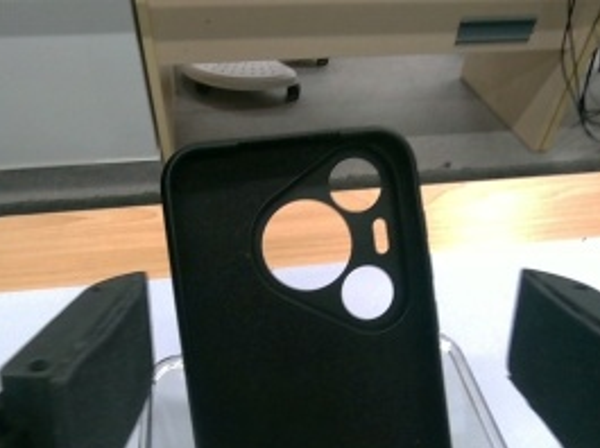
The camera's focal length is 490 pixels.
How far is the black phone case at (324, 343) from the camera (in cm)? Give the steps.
Actual size ≈ 7.9 cm
Edge pixels: (186, 361), (438, 330)
Size in the image = sqrt((438 - 186)^2 + (361 - 330)^2) = 254 px
Depth = focal length * actual size / size in the image = 490 * 7.9 / 254 = 15.2 cm
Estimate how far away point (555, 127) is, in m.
1.526
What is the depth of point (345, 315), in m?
0.156
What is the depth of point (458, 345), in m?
0.250
